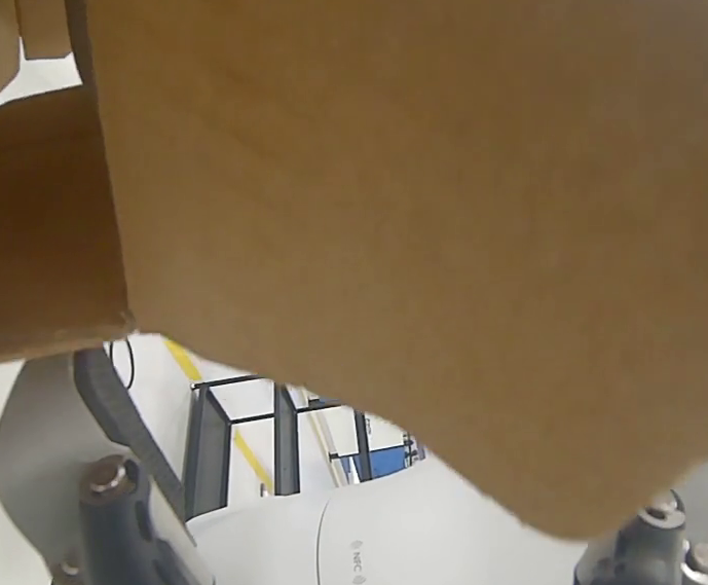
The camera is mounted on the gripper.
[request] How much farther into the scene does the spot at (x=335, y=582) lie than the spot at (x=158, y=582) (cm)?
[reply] 35.5 centimeters.
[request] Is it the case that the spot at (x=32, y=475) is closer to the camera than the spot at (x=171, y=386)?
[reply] Yes.
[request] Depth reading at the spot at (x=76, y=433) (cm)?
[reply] 8.3 centimeters.
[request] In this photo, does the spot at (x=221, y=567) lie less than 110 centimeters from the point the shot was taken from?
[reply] Yes.
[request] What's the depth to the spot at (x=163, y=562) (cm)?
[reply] 6.9 centimeters.
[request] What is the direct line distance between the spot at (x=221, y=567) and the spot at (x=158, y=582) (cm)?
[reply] 48.8 centimeters.
